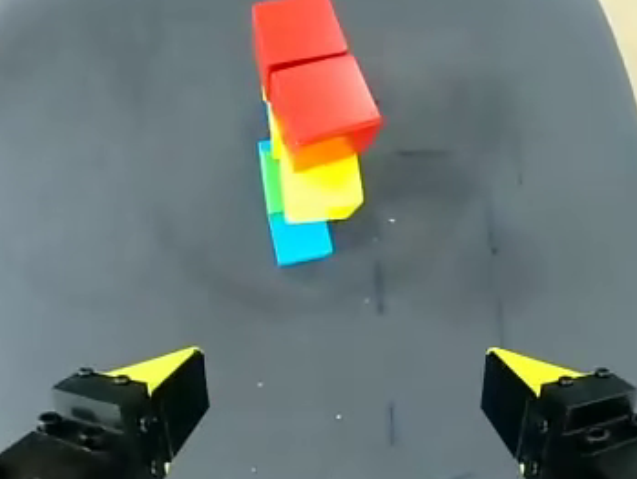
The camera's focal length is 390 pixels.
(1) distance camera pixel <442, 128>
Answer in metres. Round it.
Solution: 0.25
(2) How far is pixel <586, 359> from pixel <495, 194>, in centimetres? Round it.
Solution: 15
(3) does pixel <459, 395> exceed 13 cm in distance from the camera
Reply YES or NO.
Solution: YES.
